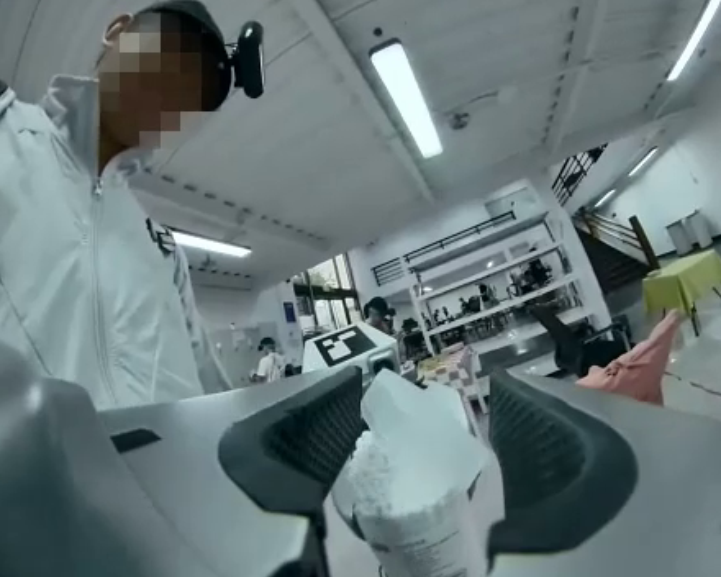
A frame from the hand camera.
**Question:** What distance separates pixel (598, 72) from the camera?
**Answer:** 1290 mm

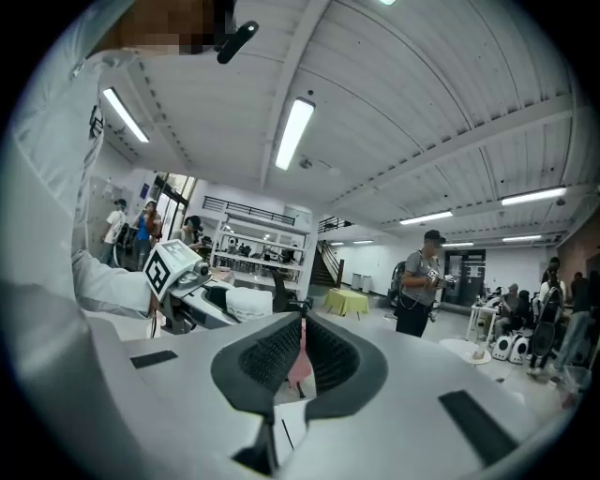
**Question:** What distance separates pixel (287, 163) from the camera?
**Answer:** 2086 mm

